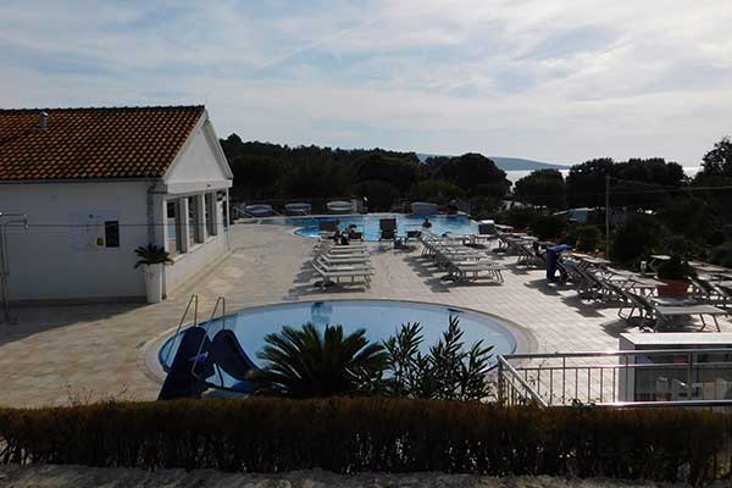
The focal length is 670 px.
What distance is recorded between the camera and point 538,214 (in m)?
28.3

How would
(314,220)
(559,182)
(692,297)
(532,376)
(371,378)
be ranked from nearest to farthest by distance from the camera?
(371,378) < (532,376) < (692,297) < (314,220) < (559,182)

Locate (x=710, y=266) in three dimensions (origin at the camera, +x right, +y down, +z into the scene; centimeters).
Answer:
(967, 63, 1881)

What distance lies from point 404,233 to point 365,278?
1347cm

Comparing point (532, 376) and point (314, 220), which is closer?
point (532, 376)

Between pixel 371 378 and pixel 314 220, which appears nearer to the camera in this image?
pixel 371 378

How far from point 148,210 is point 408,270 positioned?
25.8 feet

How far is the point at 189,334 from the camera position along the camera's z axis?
801 cm

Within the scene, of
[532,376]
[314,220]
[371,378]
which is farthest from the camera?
[314,220]

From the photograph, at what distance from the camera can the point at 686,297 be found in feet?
45.1

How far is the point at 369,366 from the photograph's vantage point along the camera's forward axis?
7098 mm

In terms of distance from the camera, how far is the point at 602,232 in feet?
85.9

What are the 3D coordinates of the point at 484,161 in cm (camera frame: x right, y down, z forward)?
(1050, -727, 5919)

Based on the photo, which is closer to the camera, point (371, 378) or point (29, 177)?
point (371, 378)

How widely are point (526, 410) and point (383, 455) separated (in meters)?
1.13

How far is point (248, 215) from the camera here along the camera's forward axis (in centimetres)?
3872

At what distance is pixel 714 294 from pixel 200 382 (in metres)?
10.6

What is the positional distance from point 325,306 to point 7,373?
686cm

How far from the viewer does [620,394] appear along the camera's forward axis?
7582 millimetres

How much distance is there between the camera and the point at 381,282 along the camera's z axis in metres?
17.4

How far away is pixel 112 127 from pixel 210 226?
5.96m

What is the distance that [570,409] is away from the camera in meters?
5.08

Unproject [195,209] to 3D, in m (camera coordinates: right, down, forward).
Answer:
(-5.30, -1.08, 20.89)
